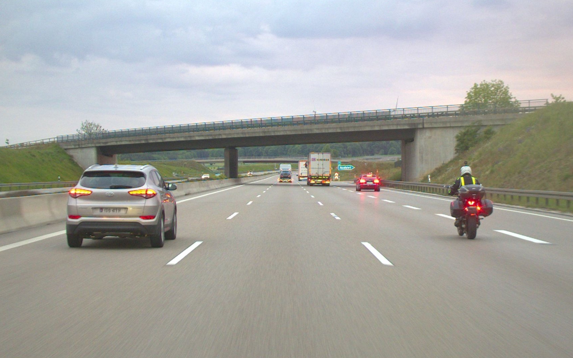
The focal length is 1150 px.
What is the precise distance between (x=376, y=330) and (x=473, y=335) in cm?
101

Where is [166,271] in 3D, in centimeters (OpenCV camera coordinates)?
(-191, 146, 1822)

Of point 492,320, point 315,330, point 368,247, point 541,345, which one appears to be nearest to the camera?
point 541,345

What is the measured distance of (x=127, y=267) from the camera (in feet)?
62.8

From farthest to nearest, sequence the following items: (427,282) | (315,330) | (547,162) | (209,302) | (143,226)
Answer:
(547,162) → (143,226) → (427,282) → (209,302) → (315,330)

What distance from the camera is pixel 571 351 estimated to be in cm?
1015

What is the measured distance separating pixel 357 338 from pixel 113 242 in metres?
9.49

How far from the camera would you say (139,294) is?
48.6 ft

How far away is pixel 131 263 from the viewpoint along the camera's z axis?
1992 centimetres

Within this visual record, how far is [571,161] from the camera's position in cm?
6975

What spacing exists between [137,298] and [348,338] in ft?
13.8

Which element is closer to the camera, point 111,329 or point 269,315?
point 111,329

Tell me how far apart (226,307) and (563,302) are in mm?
4092

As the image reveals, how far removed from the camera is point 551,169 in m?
71.5

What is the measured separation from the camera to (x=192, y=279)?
16.8 meters

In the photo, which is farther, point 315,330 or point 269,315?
point 269,315

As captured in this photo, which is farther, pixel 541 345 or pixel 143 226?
pixel 143 226

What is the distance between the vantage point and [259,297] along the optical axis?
14.5 meters

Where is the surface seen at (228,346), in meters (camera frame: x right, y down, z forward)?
(-0.53, 1.51, 10.36)

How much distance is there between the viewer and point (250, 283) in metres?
16.2

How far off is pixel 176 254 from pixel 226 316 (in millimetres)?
9531

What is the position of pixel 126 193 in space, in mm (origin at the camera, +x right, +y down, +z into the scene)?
(-2754, 250, 19818)

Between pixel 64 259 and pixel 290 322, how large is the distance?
8.54 m
